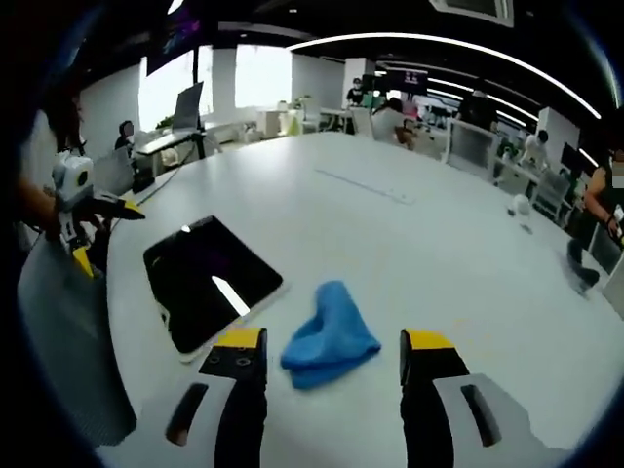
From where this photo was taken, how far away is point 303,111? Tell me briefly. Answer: The distance between the lens and point 303,111 is 137.4in.
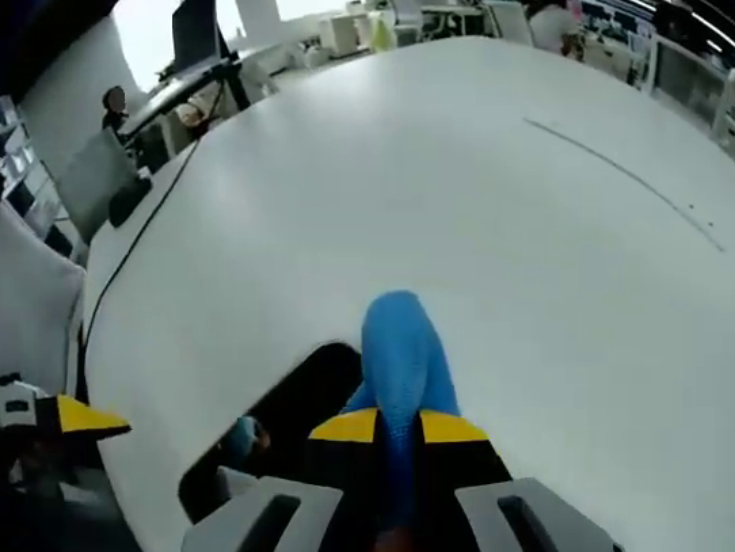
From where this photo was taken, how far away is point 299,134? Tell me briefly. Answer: The distance between the lens and point 299,134 is 12.5in.
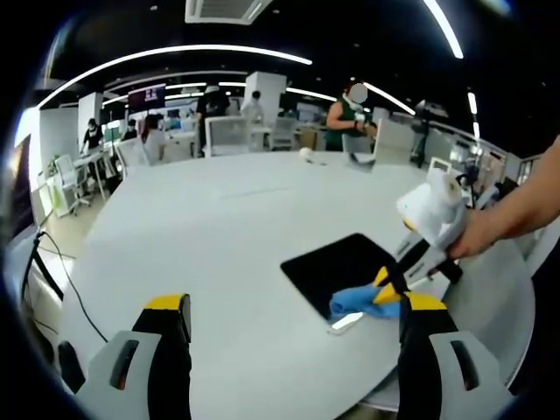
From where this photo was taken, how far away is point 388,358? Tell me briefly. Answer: The distance between the lens and point 388,358 is 6.7in.
